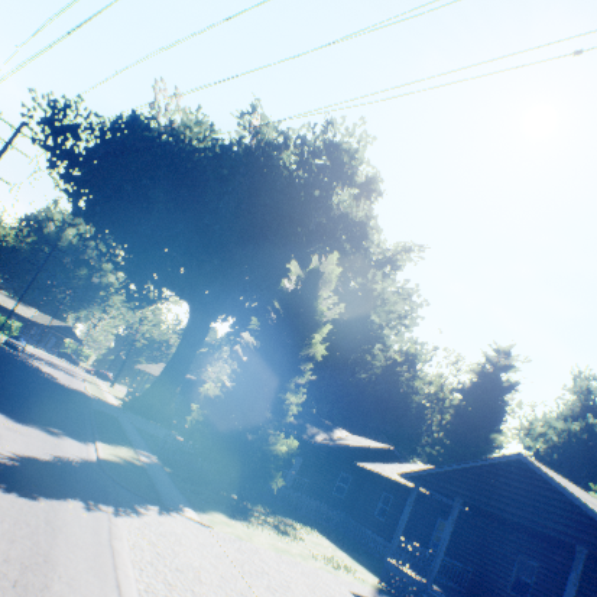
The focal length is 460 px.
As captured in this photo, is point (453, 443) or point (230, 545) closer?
point (230, 545)

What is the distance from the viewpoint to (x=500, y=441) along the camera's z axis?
168ft

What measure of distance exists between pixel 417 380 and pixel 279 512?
110ft

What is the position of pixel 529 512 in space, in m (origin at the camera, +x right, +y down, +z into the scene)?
(7.83, 7.28, 15.12)

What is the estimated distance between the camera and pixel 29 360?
48.7 metres

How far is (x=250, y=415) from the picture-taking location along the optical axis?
885 inches

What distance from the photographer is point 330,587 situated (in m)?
14.3

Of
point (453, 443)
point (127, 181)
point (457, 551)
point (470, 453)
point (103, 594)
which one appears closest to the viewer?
point (103, 594)

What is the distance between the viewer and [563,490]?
46.3 feet

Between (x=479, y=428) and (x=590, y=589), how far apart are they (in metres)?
35.3

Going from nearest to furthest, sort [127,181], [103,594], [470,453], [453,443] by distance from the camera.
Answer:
[103,594] < [127,181] < [470,453] < [453,443]

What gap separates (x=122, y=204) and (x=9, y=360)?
1597 centimetres

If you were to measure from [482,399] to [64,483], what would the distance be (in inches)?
1828

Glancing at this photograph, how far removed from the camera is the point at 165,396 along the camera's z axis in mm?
48235

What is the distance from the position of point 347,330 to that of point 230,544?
132ft

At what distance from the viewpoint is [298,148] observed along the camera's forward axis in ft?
182

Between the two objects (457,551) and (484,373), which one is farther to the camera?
(484,373)

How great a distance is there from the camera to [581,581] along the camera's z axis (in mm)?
17056

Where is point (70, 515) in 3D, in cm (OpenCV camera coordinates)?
(-503, 481, 989)

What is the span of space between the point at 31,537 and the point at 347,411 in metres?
48.1

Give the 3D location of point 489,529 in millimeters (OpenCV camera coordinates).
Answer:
(9136, 11122, 21333)

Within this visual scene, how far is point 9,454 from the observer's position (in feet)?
40.2
